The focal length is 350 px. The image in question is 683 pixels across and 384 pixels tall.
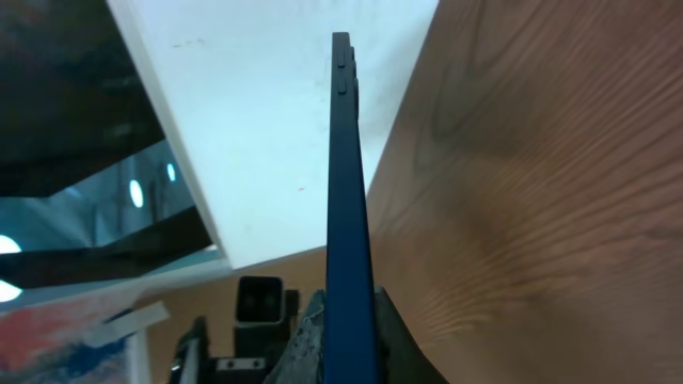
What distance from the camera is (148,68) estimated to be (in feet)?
1.336

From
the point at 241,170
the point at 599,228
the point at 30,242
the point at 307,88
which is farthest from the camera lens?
the point at 30,242

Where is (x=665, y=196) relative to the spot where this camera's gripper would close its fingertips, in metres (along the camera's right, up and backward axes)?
(0.232, 0.030, -0.149)

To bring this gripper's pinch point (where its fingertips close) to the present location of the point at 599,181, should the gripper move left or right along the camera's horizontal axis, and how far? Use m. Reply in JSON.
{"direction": "right", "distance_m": 0.218}

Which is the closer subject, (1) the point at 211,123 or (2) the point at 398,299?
(1) the point at 211,123

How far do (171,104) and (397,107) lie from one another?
34.3cm

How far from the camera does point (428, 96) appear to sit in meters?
0.496

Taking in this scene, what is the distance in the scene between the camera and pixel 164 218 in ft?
2.371

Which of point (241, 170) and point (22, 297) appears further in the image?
point (22, 297)

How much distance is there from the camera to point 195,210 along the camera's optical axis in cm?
72.9

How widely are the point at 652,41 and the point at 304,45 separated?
328 millimetres

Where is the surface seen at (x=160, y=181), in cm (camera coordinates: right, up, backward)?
(-32.3, 1.5, -62.6)

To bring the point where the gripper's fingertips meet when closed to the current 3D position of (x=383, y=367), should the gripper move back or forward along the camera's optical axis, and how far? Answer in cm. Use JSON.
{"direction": "back", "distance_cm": 3.1}

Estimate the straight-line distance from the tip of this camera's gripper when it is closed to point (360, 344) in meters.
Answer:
0.026

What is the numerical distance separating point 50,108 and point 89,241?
365 mm

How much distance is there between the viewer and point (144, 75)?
41.4 centimetres

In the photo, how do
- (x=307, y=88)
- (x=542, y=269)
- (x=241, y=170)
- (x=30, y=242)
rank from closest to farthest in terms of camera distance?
1. (x=542, y=269)
2. (x=307, y=88)
3. (x=241, y=170)
4. (x=30, y=242)

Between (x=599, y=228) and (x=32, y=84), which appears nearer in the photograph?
(x=599, y=228)

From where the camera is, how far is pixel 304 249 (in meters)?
1.009

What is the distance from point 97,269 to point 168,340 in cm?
24.1

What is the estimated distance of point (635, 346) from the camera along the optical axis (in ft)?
0.940

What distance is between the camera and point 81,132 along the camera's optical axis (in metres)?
0.496

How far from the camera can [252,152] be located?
0.578 metres

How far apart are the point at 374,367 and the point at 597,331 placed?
359 mm

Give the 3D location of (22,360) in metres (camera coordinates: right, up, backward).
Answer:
(-0.678, -0.365, -0.740)

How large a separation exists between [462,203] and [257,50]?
12.97 inches

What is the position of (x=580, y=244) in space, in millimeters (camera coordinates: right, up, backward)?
(222, -50, -316)
